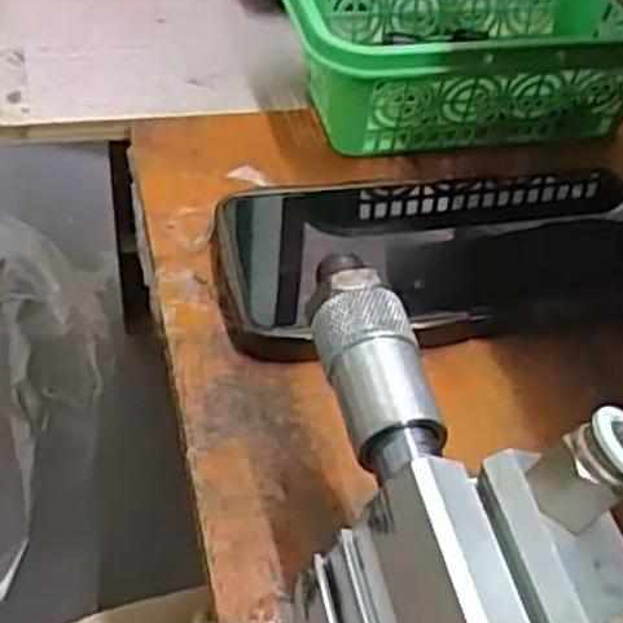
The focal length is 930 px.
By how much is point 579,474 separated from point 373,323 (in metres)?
0.074

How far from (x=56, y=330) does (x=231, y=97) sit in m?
0.280

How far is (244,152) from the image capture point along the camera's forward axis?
0.389 meters

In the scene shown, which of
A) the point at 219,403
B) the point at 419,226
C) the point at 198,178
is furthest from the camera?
the point at 419,226

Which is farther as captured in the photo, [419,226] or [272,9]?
[272,9]

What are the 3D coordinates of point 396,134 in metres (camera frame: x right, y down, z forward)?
(0.036, -0.074, 0.392)

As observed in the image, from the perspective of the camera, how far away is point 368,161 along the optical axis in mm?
393

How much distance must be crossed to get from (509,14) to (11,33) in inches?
9.48

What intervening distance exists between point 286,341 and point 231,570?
0.268 feet

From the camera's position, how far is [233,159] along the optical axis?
386 mm

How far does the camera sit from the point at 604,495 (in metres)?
0.161

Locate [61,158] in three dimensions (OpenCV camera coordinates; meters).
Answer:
(-0.401, -0.245, 1.496)

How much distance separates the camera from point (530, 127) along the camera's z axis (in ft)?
1.326

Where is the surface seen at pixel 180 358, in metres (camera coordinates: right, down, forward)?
(-0.043, 0.016, 0.309)

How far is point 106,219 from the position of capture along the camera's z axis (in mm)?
1484

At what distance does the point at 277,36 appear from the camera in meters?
0.465

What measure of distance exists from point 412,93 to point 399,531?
24.3 cm

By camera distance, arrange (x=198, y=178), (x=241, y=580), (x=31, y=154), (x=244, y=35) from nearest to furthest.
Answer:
(x=241, y=580)
(x=198, y=178)
(x=244, y=35)
(x=31, y=154)

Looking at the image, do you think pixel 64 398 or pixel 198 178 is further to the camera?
pixel 64 398

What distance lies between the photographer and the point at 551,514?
163mm

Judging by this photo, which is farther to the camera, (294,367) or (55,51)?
(55,51)

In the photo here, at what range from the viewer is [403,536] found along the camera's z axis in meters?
0.166

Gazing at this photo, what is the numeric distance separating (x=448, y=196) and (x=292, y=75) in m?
0.095
